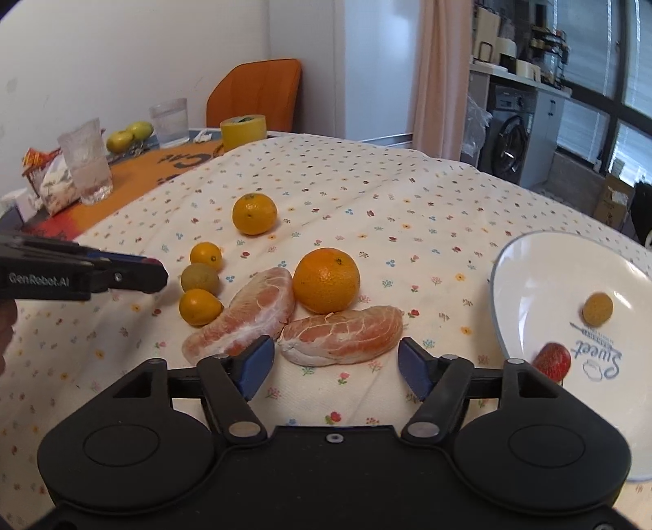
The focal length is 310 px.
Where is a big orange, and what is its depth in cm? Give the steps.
Position in the image: (327, 279)
Edge pixels: (293, 281), (360, 281)
Span in pixels = 360 - 293 = 67 px
True span ≈ 4.2 cm
Depth = focal length · true span / span in pixels = 310 · 4.2 / 67 = 19.4 cm
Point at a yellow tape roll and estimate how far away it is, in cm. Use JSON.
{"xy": [243, 131], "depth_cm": 45.1}
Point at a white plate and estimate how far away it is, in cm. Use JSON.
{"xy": [529, 261], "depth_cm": 19.2}
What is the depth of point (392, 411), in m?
0.143
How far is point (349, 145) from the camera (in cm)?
46.7
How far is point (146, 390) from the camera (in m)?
0.073
